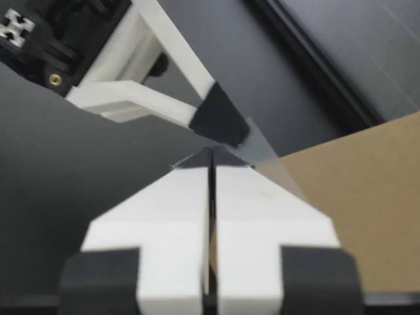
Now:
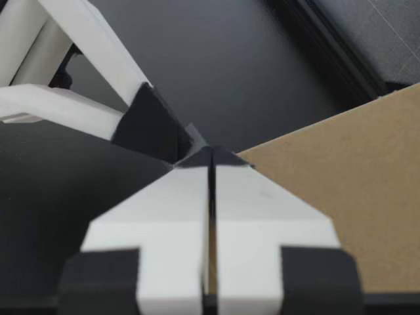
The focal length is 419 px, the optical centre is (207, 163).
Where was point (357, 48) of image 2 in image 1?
[364, 101]
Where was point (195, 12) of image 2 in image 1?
[231, 70]
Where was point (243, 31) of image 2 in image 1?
[269, 86]
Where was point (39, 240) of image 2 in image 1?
hidden
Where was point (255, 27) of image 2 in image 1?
[280, 83]
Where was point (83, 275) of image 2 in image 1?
on the gripper
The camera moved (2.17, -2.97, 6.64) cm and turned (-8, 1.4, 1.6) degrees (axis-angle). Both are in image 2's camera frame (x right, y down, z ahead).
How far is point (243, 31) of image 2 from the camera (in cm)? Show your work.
In image 1: (269, 86)
Lens distortion: small
Without the rotation = (269, 86) rotated by (8, -1.4, -1.6) degrees = (258, 22)
Disparity in x = 258 - 243 = 15 px
Pixels from centre = 258 - 207 = 51 px
Depth = (focal length × move right - pixels from centre × move ahead) / disparity = (419 × 2.17 - 51 × 6.64) / 15 = (909.23 - 338.64) / 15 = 570.59 / 15 = 38.0 cm
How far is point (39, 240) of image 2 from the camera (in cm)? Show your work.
In image 1: hidden, so can't triangulate
Depth ≈ 26.8 cm
